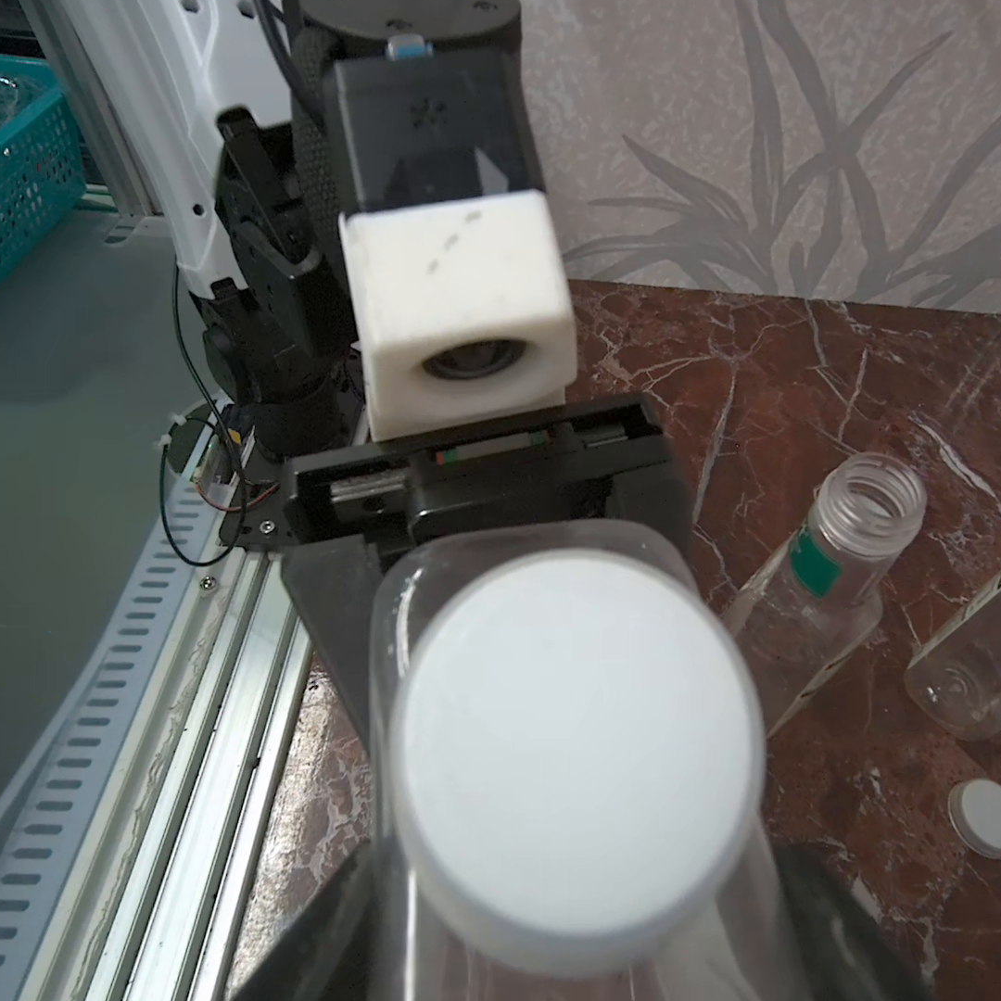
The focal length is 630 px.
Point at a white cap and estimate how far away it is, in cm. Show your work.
Pixel: (577, 746)
Endpoints: (420, 891), (721, 626)
Size in pixels = √((721 - 420)² + (891 - 626)²) = 401 px
Actual size ≈ 3.9 cm
Depth = focal length · actual size / size in pixels = 630 · 3.9 / 401 = 6.1 cm
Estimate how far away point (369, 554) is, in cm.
14.5
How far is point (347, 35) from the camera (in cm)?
15.5
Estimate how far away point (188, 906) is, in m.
0.32
